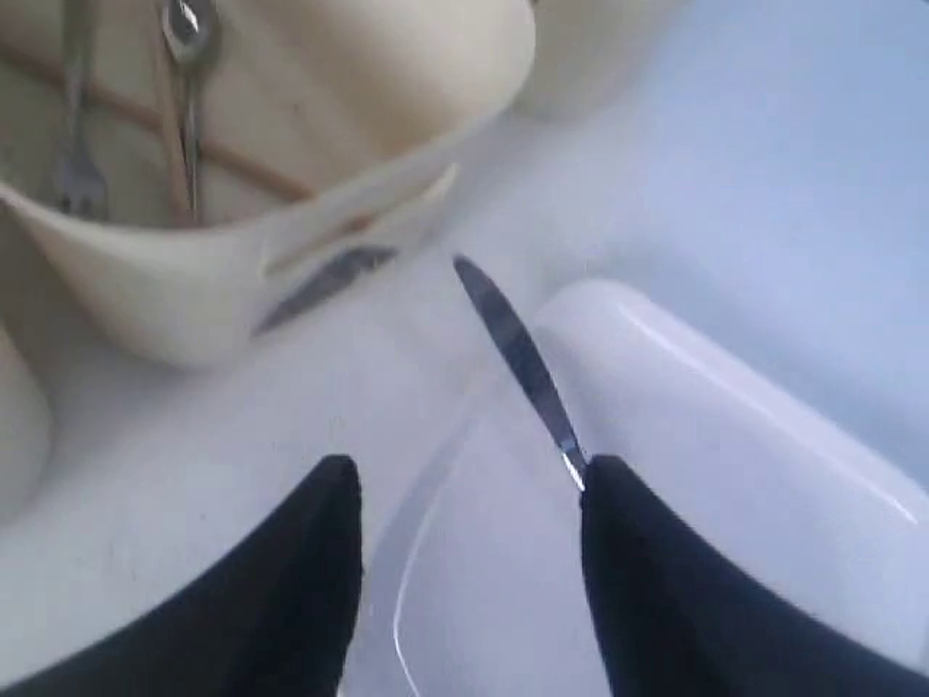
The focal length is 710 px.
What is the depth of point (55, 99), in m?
0.34
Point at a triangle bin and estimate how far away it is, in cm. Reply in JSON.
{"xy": [190, 298], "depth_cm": 21.4}
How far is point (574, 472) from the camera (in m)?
0.33
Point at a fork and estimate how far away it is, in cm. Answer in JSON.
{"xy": [80, 166], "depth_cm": 32.9}
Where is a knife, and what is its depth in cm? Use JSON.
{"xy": [511, 356], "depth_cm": 34.3}
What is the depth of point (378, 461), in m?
0.31
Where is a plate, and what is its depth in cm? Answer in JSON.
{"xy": [755, 437], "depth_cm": 35.4}
